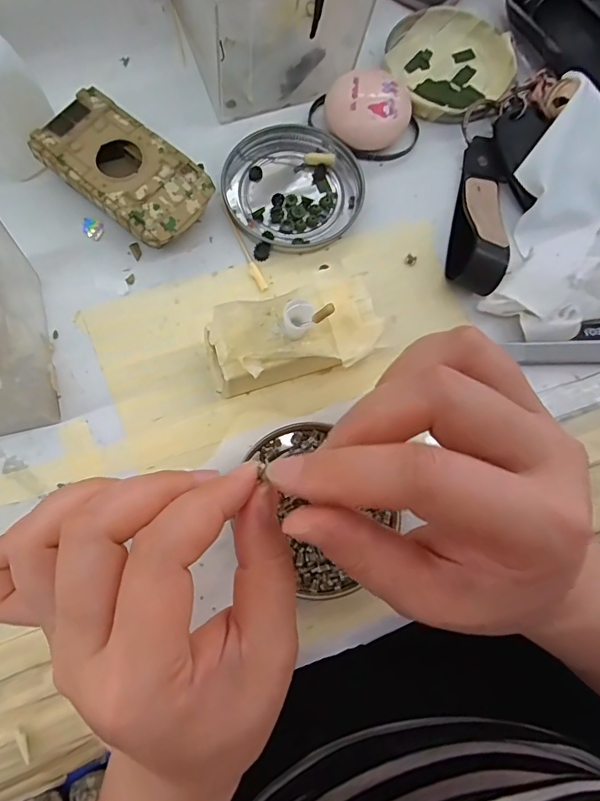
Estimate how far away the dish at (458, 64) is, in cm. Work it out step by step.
Opposite edges: (384, 65), (517, 65)
Physical size: about 8.3 cm
Size in pixels = 517 - 384 = 133 px
Focal length: about 480 px
Distance = focal length * physical size / size in pixels = 480 * 8.3 / 133 = 30.0 cm
